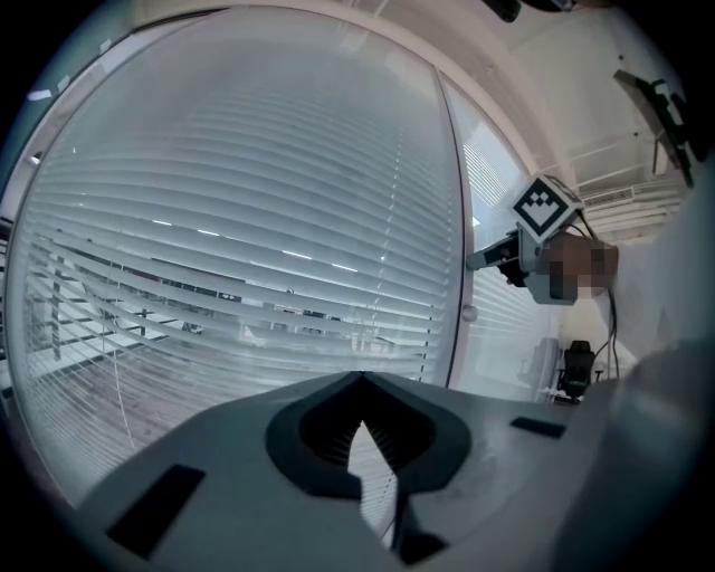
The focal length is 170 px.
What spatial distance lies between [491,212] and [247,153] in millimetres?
619

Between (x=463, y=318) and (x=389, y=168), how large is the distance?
1.014 ft

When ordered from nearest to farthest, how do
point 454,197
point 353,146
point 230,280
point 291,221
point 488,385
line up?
1. point 230,280
2. point 291,221
3. point 353,146
4. point 454,197
5. point 488,385

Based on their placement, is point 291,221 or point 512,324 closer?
point 291,221

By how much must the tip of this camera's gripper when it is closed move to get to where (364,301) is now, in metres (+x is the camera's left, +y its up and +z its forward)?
(0.001, 0.032, 0.128)

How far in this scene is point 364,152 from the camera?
252mm

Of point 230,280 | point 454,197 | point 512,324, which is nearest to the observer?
point 230,280

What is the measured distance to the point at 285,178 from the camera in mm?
199

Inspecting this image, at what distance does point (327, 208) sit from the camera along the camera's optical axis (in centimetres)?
22.2

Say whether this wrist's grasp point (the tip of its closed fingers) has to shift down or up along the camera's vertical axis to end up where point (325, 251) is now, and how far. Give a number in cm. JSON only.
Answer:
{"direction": "up", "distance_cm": 9.9}

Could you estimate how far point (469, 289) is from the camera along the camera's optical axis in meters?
0.292

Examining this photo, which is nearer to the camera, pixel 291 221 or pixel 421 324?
pixel 291 221

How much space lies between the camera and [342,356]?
0.720ft

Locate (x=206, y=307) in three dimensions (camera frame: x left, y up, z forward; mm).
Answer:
(178, -25, 155)

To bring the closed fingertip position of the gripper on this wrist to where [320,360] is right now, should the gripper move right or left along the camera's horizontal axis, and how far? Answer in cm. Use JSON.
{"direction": "left", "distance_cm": 6.0}

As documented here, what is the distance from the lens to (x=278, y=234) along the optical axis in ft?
0.641

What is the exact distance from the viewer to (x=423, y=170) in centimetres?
30.6

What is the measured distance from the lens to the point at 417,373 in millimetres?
268

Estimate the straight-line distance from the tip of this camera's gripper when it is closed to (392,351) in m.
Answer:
0.156

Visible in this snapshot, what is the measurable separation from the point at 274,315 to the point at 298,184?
17.9 cm

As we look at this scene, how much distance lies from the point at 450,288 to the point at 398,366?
17.7cm

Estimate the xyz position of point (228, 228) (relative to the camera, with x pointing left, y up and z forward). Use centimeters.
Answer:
(16.0, 7.1, 16.9)

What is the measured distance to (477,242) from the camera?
370 millimetres

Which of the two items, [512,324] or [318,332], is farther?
[512,324]

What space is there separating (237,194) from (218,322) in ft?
0.526

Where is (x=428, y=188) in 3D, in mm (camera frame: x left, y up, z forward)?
(-142, 204, 306)

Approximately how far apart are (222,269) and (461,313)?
1.222 ft
